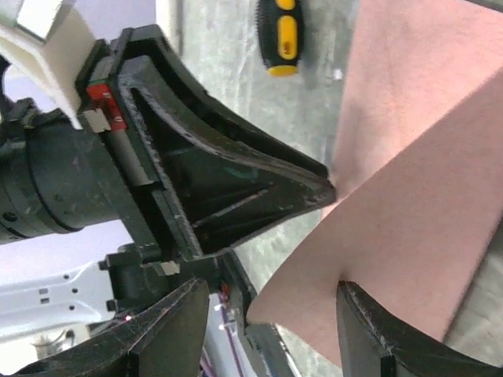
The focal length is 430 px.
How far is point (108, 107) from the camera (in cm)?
17.1
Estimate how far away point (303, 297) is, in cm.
15.4
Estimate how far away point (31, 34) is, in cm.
14.8
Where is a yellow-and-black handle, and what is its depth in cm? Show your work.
Position in the image: (280, 24)
Opposite edges: (258, 37), (303, 37)
Apparent span = 303 - 258 = 45 px
Real span ≈ 2.5 cm
Depth = focal length · real span / apparent span = 430 · 2.5 / 45 = 23.9 cm
